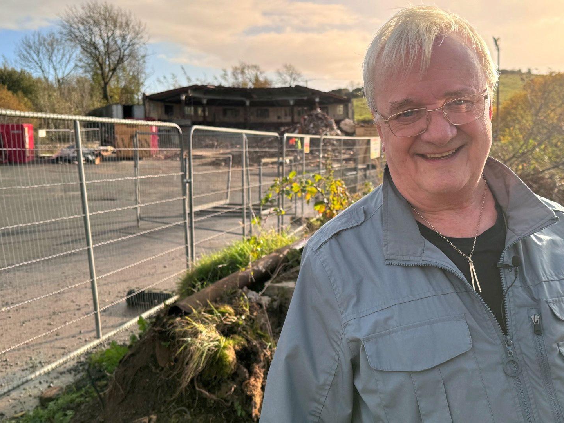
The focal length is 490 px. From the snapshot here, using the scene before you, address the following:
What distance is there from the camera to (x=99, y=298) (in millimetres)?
5857

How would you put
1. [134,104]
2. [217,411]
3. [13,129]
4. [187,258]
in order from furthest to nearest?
1. [134,104]
2. [187,258]
3. [13,129]
4. [217,411]

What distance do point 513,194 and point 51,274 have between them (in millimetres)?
6138

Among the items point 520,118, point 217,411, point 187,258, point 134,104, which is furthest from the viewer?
point 134,104

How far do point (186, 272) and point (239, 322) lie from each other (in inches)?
78.2

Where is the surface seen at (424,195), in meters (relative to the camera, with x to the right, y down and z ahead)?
(0.48, -0.05, 1.63)

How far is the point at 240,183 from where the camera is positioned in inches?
382

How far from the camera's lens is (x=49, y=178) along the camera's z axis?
4.96 m

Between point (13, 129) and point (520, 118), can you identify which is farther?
point (520, 118)

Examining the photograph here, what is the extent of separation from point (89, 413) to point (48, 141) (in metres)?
2.73

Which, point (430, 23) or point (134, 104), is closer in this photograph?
point (430, 23)

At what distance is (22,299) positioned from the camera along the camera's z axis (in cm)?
557

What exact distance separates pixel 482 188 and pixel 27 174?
12.5ft

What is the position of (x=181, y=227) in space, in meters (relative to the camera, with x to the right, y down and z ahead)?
(-2.09, 0.34, 10.30)

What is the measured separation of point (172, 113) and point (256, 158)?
35237mm

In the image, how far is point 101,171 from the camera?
6.45 m

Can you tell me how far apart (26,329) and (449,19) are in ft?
15.6

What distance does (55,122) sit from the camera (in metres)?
4.81

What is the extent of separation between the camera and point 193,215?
6.17 metres

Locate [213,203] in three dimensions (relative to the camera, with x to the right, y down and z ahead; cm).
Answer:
(-108, -13, 780)

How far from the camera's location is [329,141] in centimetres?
1212

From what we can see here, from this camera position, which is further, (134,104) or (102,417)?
(134,104)

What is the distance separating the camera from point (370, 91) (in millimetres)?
1665
